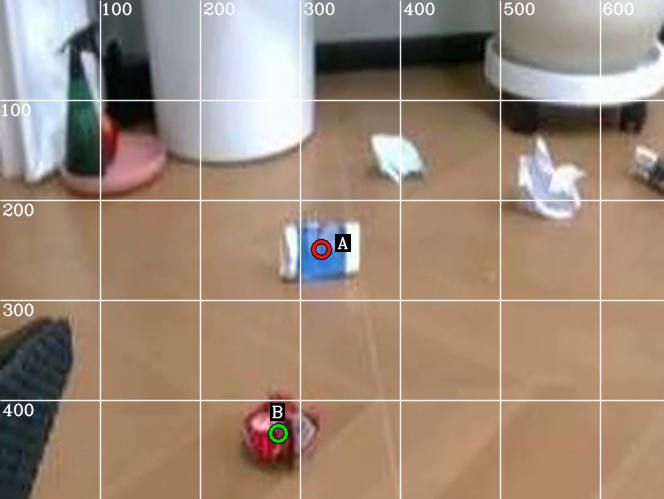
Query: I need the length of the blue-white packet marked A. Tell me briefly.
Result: Around 12.0 centimetres, longest side.
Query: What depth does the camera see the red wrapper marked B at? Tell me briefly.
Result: Approximately 91.3 centimetres.
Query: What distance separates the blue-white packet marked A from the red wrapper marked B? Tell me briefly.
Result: My estimate is 38.9 centimetres.
